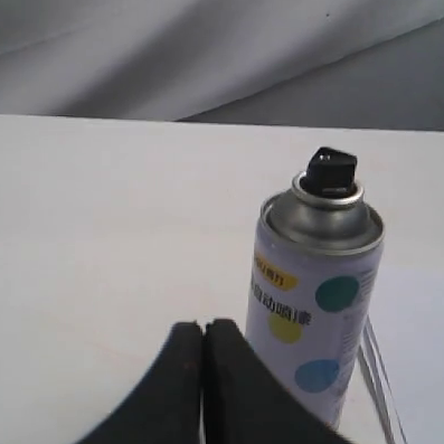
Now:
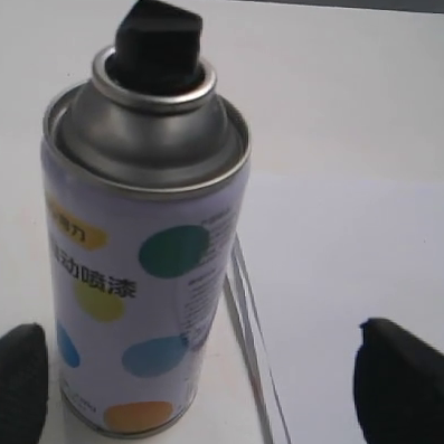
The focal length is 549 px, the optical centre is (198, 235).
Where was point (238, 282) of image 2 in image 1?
[370, 351]
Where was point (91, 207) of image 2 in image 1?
[288, 262]
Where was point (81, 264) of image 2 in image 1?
[277, 301]
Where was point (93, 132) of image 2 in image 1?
[289, 218]
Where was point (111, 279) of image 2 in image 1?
[296, 311]
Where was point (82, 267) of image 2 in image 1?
[277, 303]
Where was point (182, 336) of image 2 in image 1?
[336, 360]
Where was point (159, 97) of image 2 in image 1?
[331, 200]
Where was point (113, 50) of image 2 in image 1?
[304, 174]
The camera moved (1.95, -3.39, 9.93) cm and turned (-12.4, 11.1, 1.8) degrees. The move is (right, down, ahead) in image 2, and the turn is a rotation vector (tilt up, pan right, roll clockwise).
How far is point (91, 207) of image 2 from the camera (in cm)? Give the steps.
Same point in image 1: (288, 262)
Lens distortion: small
Corrected for the turn = (288, 262) rotated by (12.4, -11.1, -1.8) degrees = (180, 141)
Disparity in x = 180 - 91 = 89 px
Pixels from centre = 180 - 198 = -18 px
Depth = (focal length × move right - pixels from centre × move ahead) / disparity = (549 × 1.95 - (-18) × 9.93) / 89 = (1070.55 - (-178.74)) / 89 = 1249.29 / 89 = 14.0 cm
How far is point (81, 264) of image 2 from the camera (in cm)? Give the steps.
Same point in image 1: (277, 301)
Lens distortion: small
Corrected for the turn = (277, 301) rotated by (12.4, -11.1, -1.8) degrees = (170, 180)
Disparity in x = 170 - 81 = 89 px
Pixels from centre = 170 - 198 = -28 px
Depth = (focal length × move right - pixels from centre × move ahead) / disparity = (549 × 1.95 - (-28) × 9.93) / 89 = (1070.55 - (-278.04)) / 89 = 1348.59 / 89 = 15.2 cm
